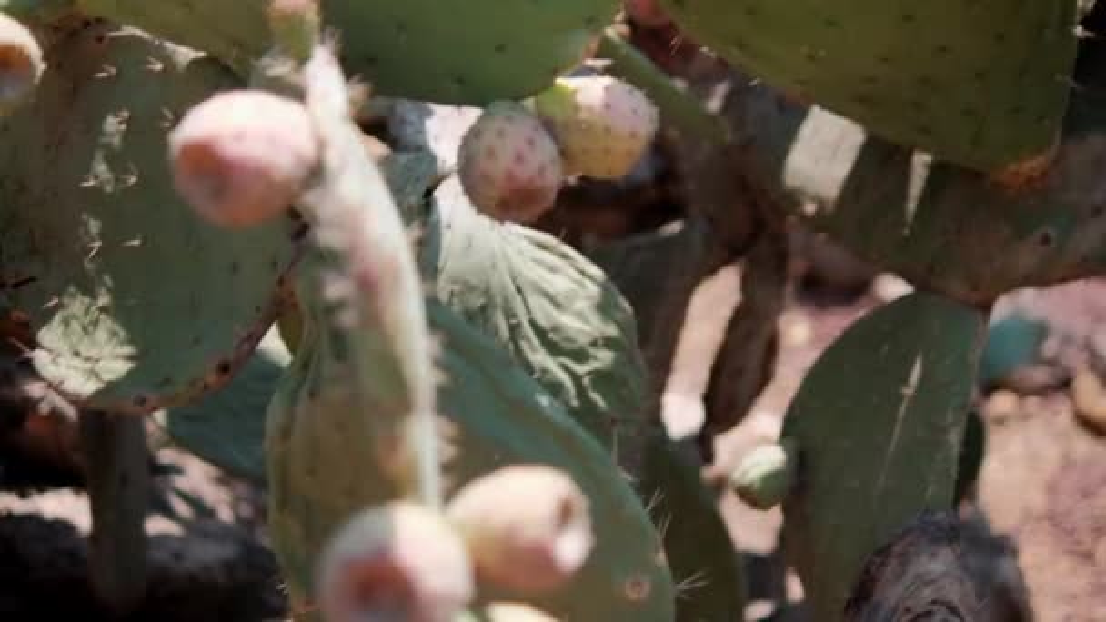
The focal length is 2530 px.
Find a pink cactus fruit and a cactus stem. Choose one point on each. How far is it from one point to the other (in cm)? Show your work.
Pink cactus fruit: pixel (242, 155), depth ≈ 100.4 cm
Cactus stem: pixel (373, 286), depth ≈ 101.4 cm
Gap in the image plane ≈ 7.3 cm
Depth gap = 101.4 − 100.4 = 1.0 cm
Straight-line distance = √(gap in the image plane² + depth gap²) = √(7.3² + 1.0²) = 7.4 cm
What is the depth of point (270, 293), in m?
1.517
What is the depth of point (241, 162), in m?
1.003
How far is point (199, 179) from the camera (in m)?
1.019
